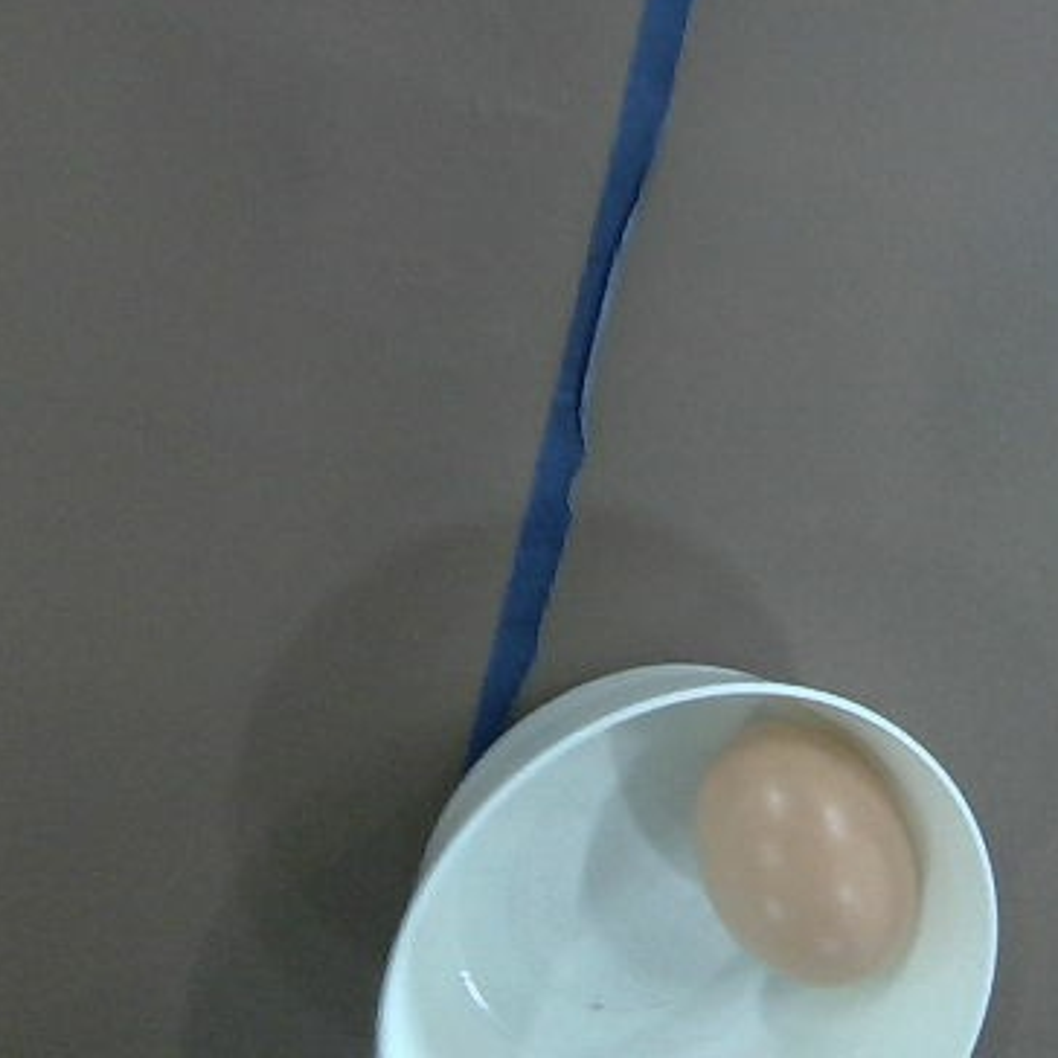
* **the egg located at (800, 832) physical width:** 4.3 cm.
